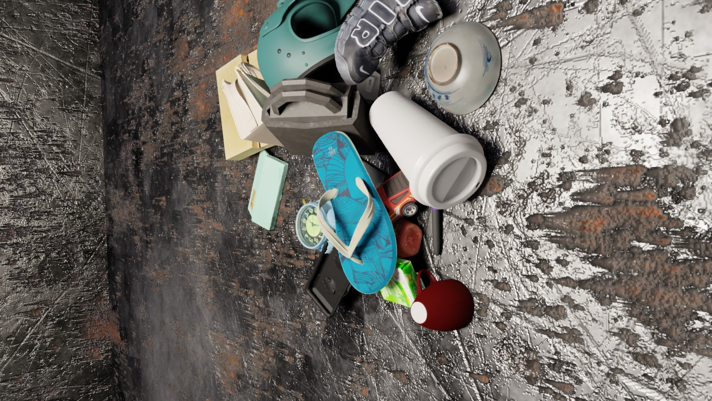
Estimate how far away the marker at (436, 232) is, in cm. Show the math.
Edge pixels: (436, 209), (436, 255)
Physical size across the view ~ 8.1 cm
Size in the image = 255 - 209 = 46 px
Focal length ~ 510 px
Distance from the camera = focal length * physical size / size in the image = 510 * 8.1 / 46 = 89.8 cm
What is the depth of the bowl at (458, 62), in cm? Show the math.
Edge pixels: (462, 22), (462, 115)
Physical size across the view ~ 15.1 cm
Size in the image = 115 - 22 = 93 px
Distance from the camera = focal length * physical size / size in the image = 510 * 15.1 / 93 = 82.8 cm
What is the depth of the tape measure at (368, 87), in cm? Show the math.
Edge pixels: (374, 72), (374, 100)
Physical size across the view ~ 5.5 cm
Size in the image = 100 - 72 = 28 px
Distance from the camera = focal length * physical size / size in the image = 510 * 5.5 / 28 = 100.2 cm
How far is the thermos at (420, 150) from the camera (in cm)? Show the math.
Edge pixels: (369, 110), (484, 179)
Physical size across the view ~ 22.4 cm
Size in the image = sqrt((484 - 369)**2 + (179 - 110)**2) = 134 px
Distance from the camera = focal length * physical size / size in the image = 510 * 22.4 / 134 = 85.3 cm
